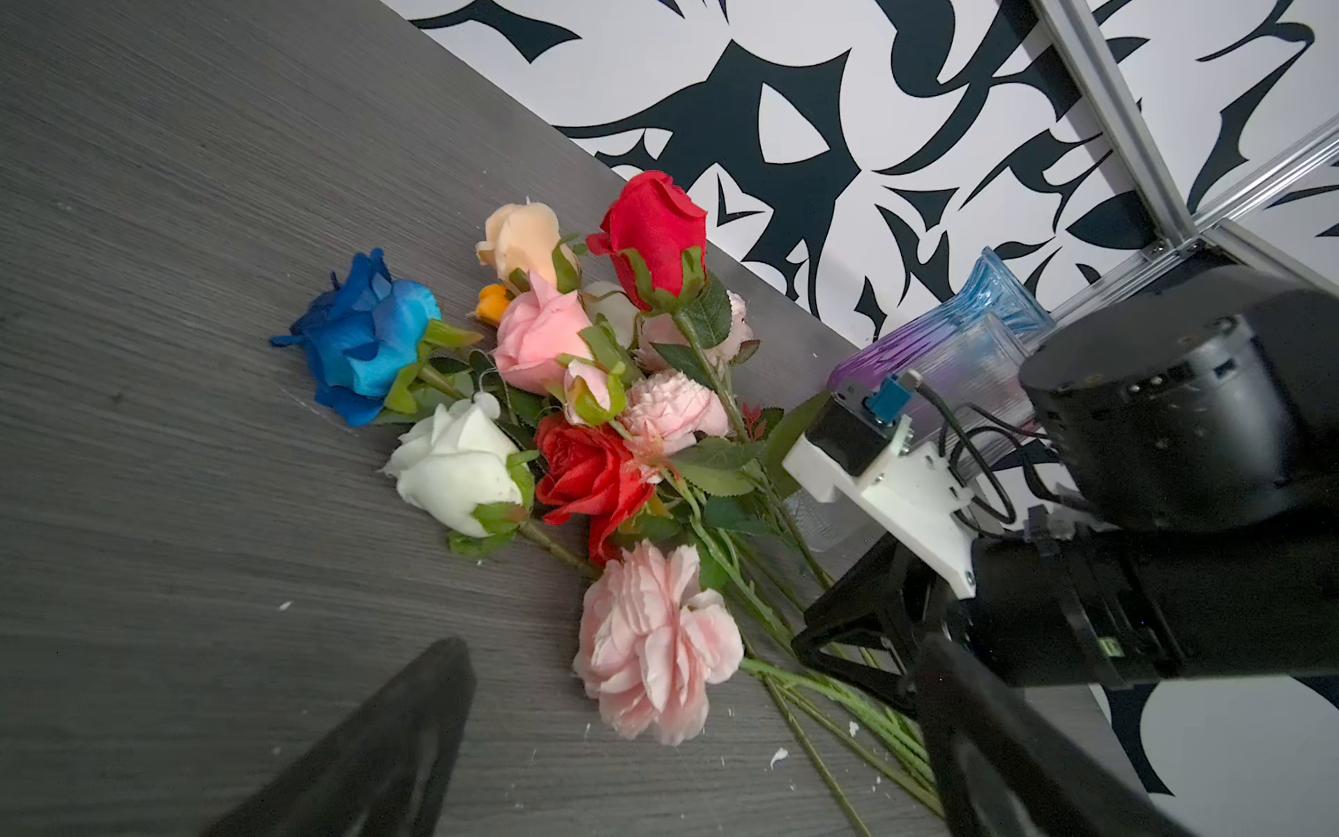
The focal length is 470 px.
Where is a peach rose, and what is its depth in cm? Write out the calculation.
Position in the image: (523, 224)
Edge pixels: (476, 248), (554, 248)
Apparent size = 554 - 476 = 78 px
Actual size ≈ 4.3 cm
Distance = focal length × actual size / apparent size = 470 × 4.3 / 78 = 25.9 cm
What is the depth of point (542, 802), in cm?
18.5
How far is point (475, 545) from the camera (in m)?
0.22
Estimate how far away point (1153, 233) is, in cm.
73.1
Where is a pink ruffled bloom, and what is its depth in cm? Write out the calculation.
Position in the image: (662, 643)
Edge pixels: (584, 684), (725, 608)
Apparent size = √((725 - 584)² + (684 - 608)²) = 160 px
Actual size ≈ 6.8 cm
Distance = focal length × actual size / apparent size = 470 × 6.8 / 160 = 20.0 cm
